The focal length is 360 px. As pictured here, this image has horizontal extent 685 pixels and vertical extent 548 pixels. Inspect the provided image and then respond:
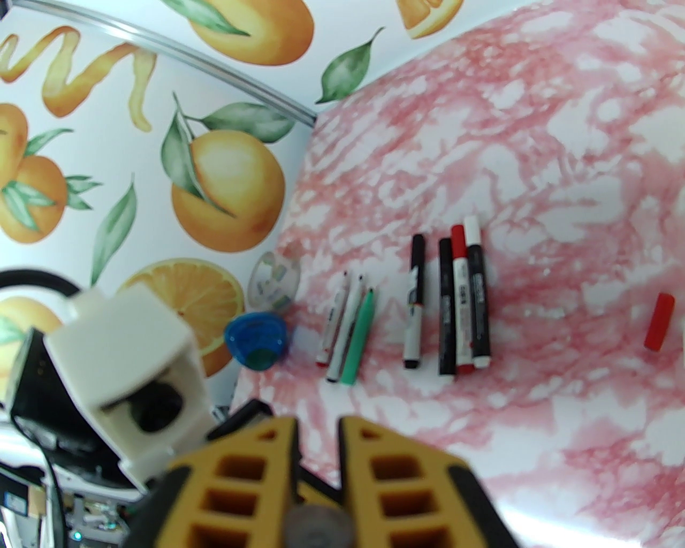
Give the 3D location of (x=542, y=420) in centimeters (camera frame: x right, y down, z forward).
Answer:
(16.7, 12.2, 20.6)

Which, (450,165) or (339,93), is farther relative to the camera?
(339,93)

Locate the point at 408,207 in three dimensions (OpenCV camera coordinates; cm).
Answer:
(10.6, -6.2, 42.7)

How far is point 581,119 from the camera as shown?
0.244 m

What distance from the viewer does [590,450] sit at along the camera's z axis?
0.161 meters

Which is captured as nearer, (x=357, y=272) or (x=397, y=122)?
(x=357, y=272)

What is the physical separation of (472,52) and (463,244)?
29.9 centimetres

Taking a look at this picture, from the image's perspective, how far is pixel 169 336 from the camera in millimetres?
87

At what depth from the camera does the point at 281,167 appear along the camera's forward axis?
32.46 inches

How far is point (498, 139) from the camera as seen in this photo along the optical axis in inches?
13.09

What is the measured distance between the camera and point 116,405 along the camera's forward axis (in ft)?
0.245

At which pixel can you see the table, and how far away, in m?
(535, 134), 0.290 m

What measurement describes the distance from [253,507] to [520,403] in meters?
0.249

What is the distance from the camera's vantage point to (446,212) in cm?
36.9

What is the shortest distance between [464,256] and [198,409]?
0.278 metres

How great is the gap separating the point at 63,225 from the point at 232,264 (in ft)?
1.265

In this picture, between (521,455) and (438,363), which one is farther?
(438,363)

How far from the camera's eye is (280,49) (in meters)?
0.633
